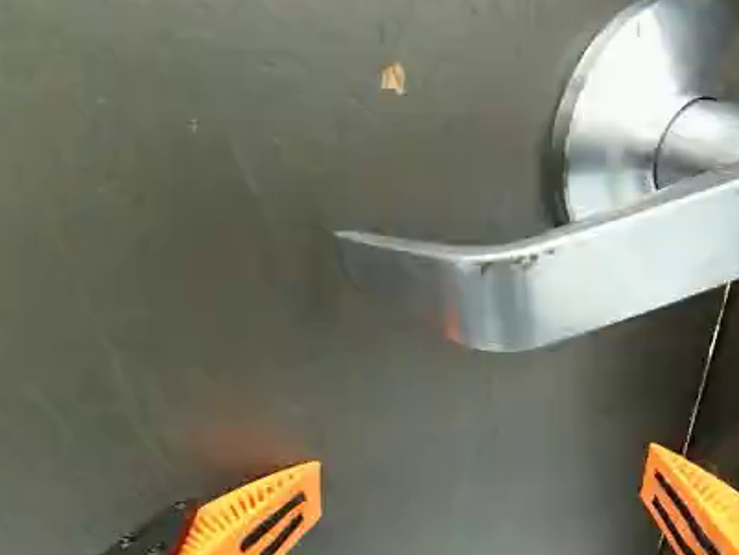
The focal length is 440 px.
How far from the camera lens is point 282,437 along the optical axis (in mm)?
166

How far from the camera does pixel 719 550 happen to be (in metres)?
0.098

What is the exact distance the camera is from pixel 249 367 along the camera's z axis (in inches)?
6.10

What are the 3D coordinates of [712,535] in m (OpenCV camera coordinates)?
(0.100, 0.075, 0.102)

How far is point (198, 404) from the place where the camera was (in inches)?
6.11

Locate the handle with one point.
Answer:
[655,257]

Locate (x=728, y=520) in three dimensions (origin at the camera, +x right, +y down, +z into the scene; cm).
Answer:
(10.4, 7.0, 10.1)

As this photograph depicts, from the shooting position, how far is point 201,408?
0.156 metres

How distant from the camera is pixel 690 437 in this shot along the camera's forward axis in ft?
0.681

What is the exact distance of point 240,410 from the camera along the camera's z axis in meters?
0.159

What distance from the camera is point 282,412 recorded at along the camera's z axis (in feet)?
0.532
